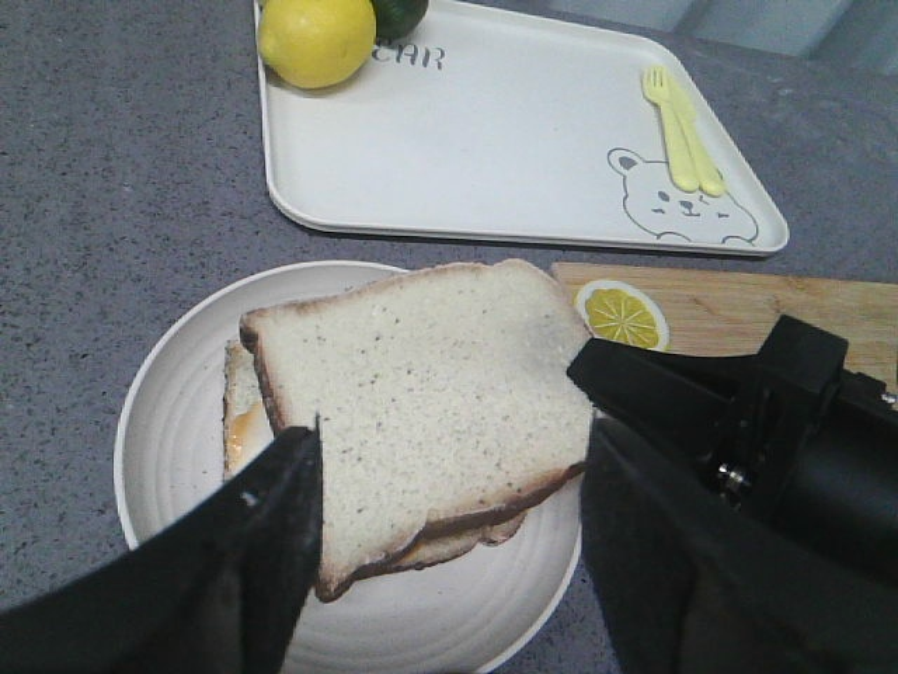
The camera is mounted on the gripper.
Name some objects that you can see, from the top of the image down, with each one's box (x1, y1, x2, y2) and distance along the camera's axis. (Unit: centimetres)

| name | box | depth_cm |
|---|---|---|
| white tray | [258, 0, 789, 256] | 49.6 |
| yellow lemon | [258, 0, 376, 88] | 42.0 |
| yellow plastic fork | [643, 66, 700, 192] | 59.1 |
| yellow plastic knife | [666, 73, 727, 197] | 52.7 |
| white plate | [114, 261, 579, 674] | 28.5 |
| wooden cutting board | [551, 263, 898, 392] | 42.0 |
| lemon slice | [574, 279, 669, 351] | 39.2 |

